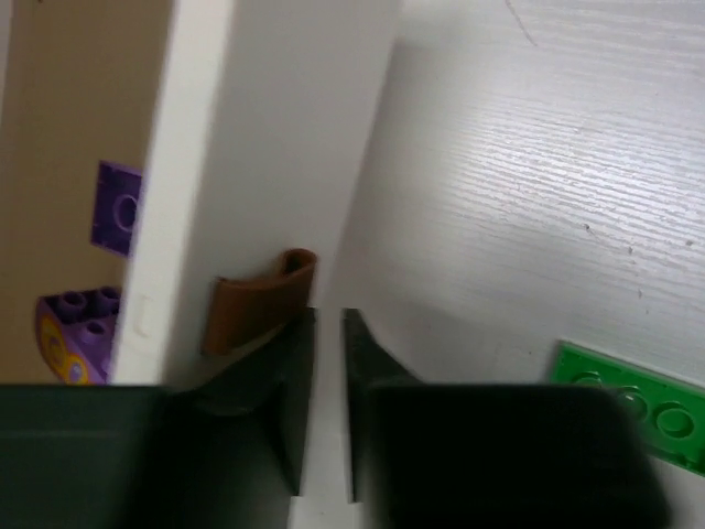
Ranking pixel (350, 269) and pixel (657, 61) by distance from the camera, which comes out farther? pixel (350, 269)
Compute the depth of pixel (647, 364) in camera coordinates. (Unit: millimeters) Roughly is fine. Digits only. 182
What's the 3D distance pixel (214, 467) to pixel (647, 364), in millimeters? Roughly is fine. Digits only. 196
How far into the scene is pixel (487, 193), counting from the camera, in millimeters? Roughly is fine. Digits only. 204
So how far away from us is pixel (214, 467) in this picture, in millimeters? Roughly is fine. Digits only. 52
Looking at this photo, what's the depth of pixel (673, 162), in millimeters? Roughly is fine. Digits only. 173
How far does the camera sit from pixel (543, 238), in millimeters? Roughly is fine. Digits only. 196
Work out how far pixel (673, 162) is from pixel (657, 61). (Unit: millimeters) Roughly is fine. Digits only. 41
